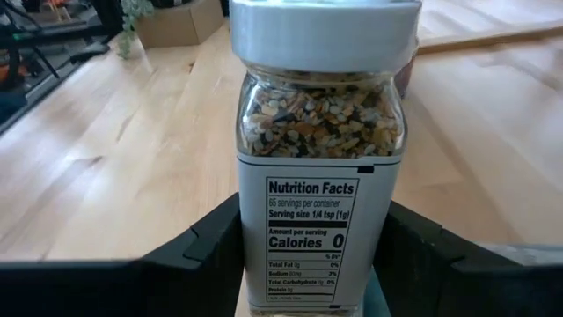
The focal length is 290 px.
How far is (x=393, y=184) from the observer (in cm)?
7.2

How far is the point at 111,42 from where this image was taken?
49.7 cm

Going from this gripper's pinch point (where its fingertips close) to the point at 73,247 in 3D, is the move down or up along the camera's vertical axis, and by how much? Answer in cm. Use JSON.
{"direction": "down", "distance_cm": 3.8}

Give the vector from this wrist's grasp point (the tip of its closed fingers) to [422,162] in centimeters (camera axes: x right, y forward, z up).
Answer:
(8.7, 8.5, 1.6)

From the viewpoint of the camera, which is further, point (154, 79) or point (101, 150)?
point (154, 79)

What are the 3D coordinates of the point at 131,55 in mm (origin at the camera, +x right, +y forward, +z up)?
(-227, 428, 157)

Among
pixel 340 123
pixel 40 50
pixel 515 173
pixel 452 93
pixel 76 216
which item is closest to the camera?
pixel 340 123

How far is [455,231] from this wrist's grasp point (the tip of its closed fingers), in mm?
98

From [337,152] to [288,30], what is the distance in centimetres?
2.8

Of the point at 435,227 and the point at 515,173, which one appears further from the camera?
the point at 515,173

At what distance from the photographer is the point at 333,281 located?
89 mm

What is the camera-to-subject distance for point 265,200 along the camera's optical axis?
0.072 metres

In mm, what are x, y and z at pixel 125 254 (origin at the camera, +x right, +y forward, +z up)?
(-94, 170, -58)

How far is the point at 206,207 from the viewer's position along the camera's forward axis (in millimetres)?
189

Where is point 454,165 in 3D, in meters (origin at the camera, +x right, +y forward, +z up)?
(0.117, 0.189, -0.004)

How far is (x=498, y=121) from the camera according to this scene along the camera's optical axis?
21.6 centimetres

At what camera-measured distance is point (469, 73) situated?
0.272m

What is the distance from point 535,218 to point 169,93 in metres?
0.331

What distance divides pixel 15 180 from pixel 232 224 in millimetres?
266

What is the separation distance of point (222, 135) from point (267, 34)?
7.81 inches

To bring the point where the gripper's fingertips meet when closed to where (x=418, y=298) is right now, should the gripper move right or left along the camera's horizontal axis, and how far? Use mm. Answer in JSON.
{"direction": "right", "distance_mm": 23}

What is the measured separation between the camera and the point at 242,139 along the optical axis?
0.067 metres

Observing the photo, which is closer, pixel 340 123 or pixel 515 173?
pixel 340 123

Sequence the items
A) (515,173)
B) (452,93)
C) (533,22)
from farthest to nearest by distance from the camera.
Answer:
1. (533,22)
2. (452,93)
3. (515,173)

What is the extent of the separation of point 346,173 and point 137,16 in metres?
0.463

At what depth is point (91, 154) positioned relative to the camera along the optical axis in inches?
9.93

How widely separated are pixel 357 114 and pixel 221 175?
161 mm
